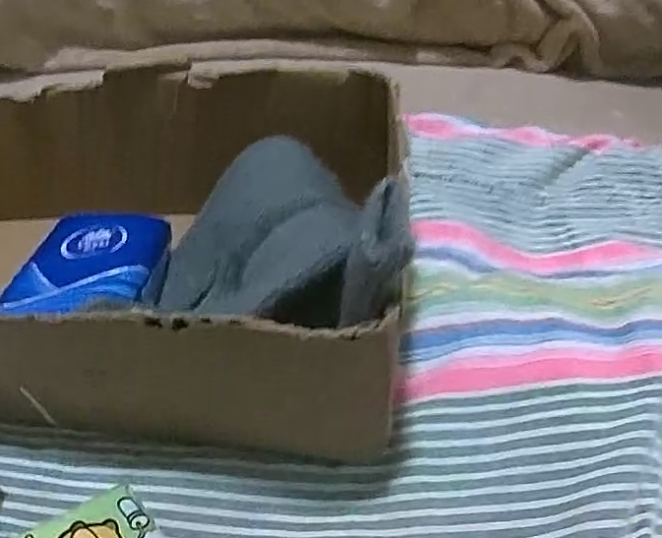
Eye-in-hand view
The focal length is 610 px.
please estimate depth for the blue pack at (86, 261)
Around 0.211 metres.
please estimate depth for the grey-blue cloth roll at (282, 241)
Around 0.175 metres.
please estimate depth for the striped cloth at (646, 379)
Around 0.184 metres.
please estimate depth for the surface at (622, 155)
Around 0.300 metres.
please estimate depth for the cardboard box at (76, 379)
Around 0.158 metres.
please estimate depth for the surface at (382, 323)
Around 0.133 metres.
